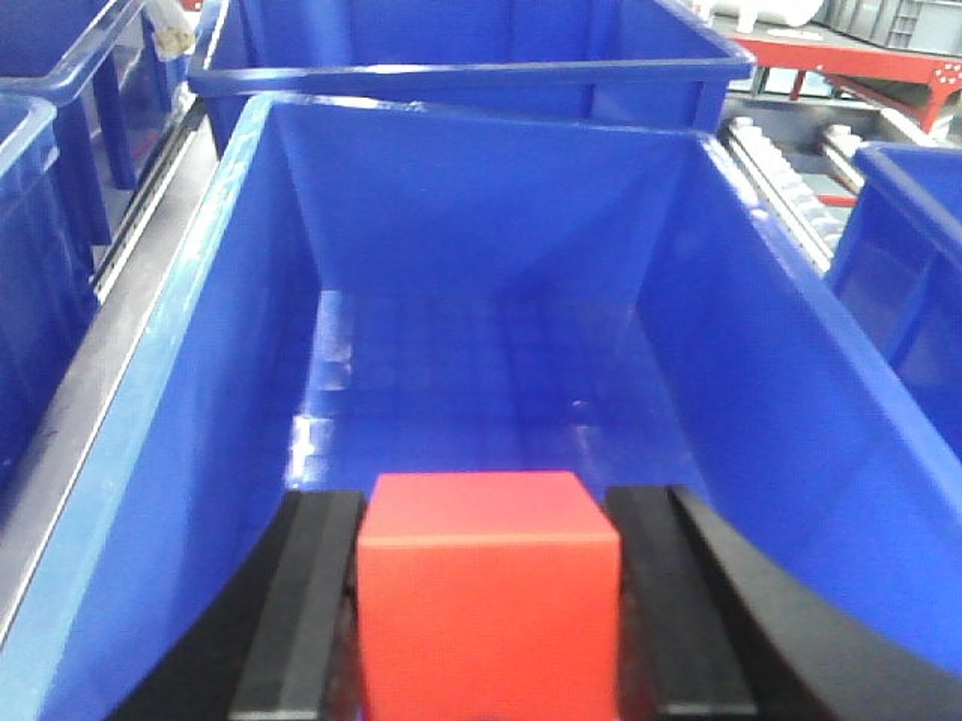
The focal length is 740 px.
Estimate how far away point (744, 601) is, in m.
0.080
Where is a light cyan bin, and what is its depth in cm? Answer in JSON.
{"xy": [409, 286], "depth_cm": 65.2}
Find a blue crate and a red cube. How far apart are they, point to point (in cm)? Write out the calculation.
Blue crate: at (603, 78), depth: about 62.0 cm
Red cube: at (489, 570), depth: about 9.3 cm
Offset in the image plane: about 26.4 cm
Depth offset = 62.0 - 9.3 = 52.7 cm
Total distance = sqrt(offset in the image plane^2 + depth offset^2) = sqrt(26.4^2 + 52.7^2) = 58.9 cm
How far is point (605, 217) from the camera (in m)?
0.621
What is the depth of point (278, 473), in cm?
48.6
